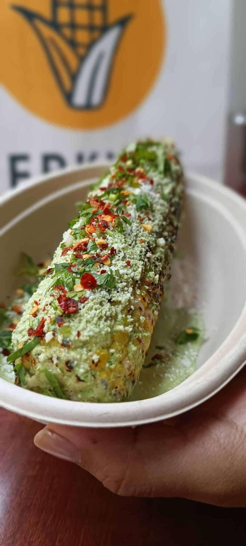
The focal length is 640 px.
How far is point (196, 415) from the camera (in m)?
0.254
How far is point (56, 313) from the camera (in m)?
0.252
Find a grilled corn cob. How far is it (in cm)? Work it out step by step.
Position in the image: (104, 284)
Endpoints: (56, 395), (163, 142)
Size in the image = √((163 − 56)² + (395 − 142)²) = 275 px
Physical size ≈ 11.5 cm
Distance from the camera = focal length × physical size ÷ size in the image = 640 × 11.5 ÷ 275 = 26.8 cm
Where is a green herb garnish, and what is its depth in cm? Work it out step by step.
Position in the image: (23, 350)
Endpoints: (7, 361), (39, 339)
Size in the image = √((39 − 7)² + (361 − 339)²) = 39 px
Physical size ≈ 1.5 cm
Distance from the camera = focal length × physical size ÷ size in the image = 640 × 1.5 ÷ 39 = 24.6 cm
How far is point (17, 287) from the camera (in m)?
0.357
